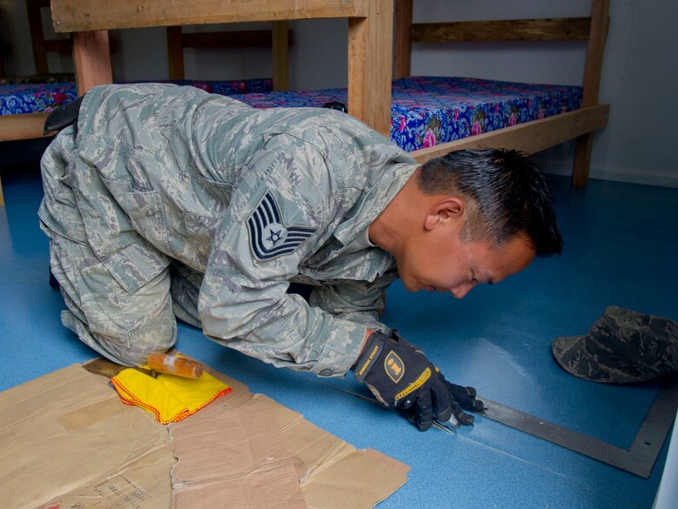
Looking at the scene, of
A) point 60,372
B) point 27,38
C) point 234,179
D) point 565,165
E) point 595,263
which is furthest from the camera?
point 27,38

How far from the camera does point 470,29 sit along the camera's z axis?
11.3 ft

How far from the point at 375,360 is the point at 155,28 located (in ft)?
15.0

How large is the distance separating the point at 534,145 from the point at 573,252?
1.70 feet

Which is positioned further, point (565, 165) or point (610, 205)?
point (565, 165)

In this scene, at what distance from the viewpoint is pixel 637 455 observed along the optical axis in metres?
1.10

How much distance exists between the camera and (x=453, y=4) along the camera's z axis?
361 cm

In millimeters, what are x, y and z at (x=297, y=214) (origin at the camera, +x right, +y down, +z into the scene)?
(-71, -67, 1013)

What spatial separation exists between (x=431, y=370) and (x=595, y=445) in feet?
1.09

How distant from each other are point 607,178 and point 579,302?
1.93 m

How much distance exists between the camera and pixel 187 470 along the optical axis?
99 centimetres

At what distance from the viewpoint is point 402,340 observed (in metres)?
1.21

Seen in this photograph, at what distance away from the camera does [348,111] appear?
1557mm

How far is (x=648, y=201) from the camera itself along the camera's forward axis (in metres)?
2.91

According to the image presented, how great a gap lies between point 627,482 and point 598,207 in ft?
6.58

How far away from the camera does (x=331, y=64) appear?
4.16m

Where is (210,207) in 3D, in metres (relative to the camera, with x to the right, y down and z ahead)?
(-0.26, -0.10, 1.20)

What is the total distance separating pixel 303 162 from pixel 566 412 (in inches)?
29.3

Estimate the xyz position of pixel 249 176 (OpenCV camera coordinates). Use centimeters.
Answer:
(-15, -13, 102)

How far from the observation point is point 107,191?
1331mm

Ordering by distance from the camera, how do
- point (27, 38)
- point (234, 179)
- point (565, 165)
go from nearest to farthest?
point (234, 179) → point (565, 165) → point (27, 38)

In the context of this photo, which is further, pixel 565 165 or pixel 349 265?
pixel 565 165
